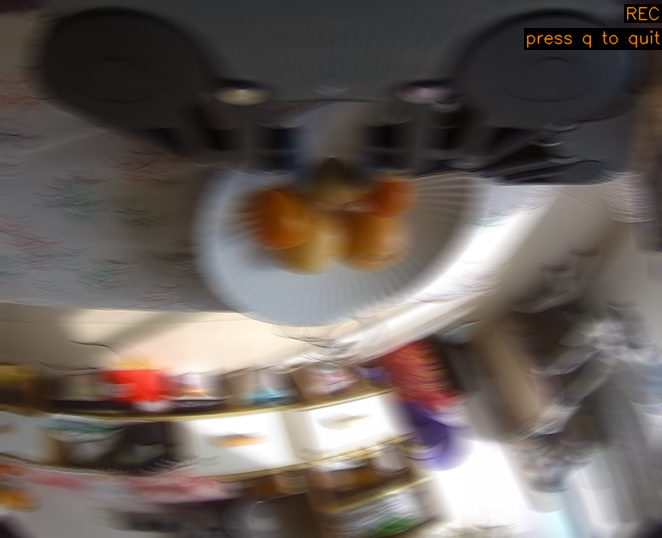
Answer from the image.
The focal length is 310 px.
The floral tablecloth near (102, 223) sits 17.7 cm from the camera.
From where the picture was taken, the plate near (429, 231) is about 25.8 cm away.
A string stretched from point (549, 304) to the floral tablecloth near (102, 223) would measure 201.1 cm.
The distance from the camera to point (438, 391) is 118.0 cm.
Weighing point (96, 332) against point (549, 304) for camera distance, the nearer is point (96, 332).
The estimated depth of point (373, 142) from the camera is 9.6 cm.
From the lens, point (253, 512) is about 72.3 cm away.
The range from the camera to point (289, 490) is 73.7 cm.
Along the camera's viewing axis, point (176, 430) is 77.8 cm out.
